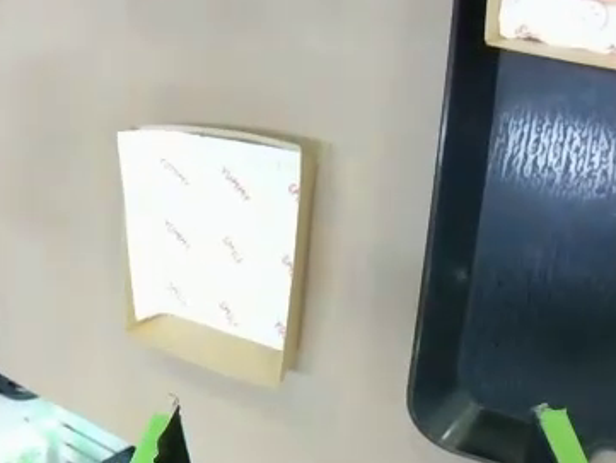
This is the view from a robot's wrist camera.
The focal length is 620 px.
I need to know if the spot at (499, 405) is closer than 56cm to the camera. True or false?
True
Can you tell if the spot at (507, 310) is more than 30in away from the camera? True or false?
False
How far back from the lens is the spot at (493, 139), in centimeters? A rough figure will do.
30
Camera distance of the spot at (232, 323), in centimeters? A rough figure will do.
40
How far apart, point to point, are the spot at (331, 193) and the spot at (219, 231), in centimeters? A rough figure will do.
8
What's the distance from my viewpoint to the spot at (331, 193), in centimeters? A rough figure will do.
35
